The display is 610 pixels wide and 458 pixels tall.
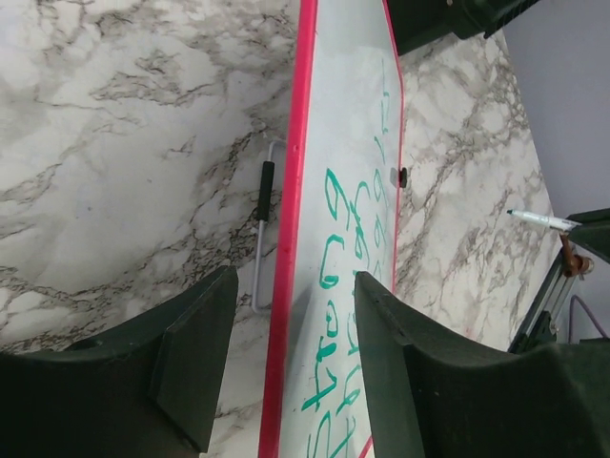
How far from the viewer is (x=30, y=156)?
0.225 metres

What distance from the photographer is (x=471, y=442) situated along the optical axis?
0.049 meters

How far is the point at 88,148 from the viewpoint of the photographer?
245mm

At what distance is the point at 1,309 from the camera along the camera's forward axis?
212 millimetres

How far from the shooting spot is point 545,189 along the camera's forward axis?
75.4cm

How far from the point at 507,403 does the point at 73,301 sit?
25.9cm

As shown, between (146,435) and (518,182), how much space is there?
2.434ft

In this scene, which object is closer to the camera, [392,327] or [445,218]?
[392,327]

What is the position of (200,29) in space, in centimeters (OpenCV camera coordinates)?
(-8.7, -16.6, 30.0)

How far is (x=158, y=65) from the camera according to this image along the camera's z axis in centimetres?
27.7

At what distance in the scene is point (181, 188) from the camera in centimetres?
28.3

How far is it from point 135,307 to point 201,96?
0.169 metres

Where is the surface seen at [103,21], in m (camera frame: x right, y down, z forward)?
(-0.141, -0.146, 0.255)

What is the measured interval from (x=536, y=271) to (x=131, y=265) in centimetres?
70.8

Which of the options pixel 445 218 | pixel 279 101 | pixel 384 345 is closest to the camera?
pixel 384 345

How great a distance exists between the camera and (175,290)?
276mm
